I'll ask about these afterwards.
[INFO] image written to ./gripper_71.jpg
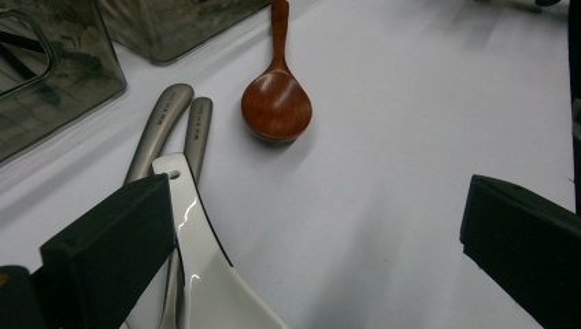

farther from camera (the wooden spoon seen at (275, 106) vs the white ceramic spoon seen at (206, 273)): wooden spoon
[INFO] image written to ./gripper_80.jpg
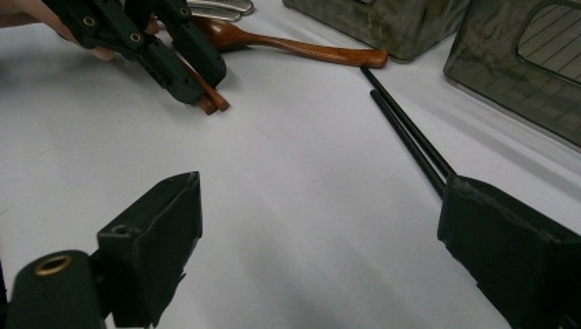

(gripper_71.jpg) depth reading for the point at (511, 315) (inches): 5.1
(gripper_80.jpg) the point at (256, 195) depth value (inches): 6.3
